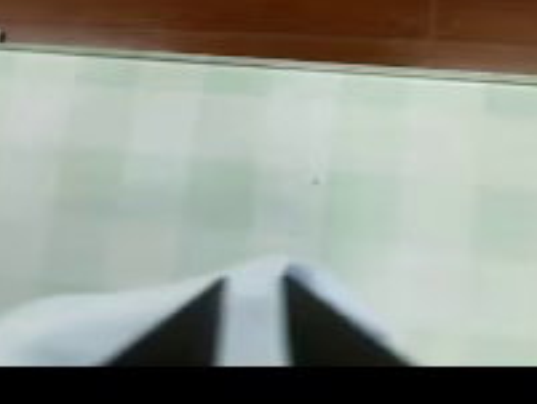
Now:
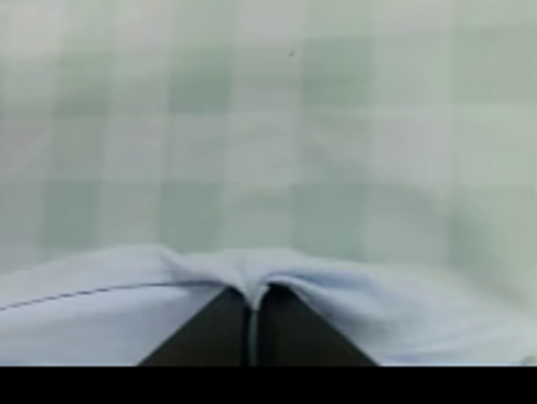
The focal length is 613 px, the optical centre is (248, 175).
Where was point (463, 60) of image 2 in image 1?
[479, 213]
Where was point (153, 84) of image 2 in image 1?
[170, 187]
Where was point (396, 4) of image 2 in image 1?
[420, 149]
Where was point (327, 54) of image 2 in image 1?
[351, 186]
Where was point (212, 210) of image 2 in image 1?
[223, 327]
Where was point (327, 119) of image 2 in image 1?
[347, 250]
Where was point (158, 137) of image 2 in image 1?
[171, 244]
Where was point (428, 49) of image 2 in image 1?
[448, 197]
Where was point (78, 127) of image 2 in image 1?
[82, 220]
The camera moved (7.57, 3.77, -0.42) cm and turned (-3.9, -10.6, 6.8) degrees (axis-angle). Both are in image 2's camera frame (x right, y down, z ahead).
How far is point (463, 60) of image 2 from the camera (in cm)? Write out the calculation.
Match in image 1: (479, 213)
Lens distortion: small
With the camera's turn undone = (479, 213) rotated by (3.9, 10.6, -6.8) degrees = (620, 135)
Shift in x = 620 - 463 = 157 px
Pixels from centre = 620 - 248 = 372 px
Depth = (focal length × move right - pixels from centre × move ahead) / shift = (613 × 7.57 - 372 × (-0.42)) / 157 = (4640.41 - (-156.24)) / 157 = 4796.65 / 157 = 30.6 cm
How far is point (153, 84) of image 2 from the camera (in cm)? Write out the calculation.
Match in image 1: (170, 187)
Lens distortion: small
With the camera's turn undone = (170, 187) rotated by (3.9, 10.6, -6.8) degrees = (283, 148)
Shift in x = 283 - 153 = 130 px
Pixels from centre = 283 - 248 = 35 px
Depth = (focal length × move right - pixels from centre × move ahead) / shift = (613 × 7.57 - 35 × (-0.42)) / 130 = (4640.41 - (-14.7)) / 130 = 4655.11 / 130 = 35.8 cm
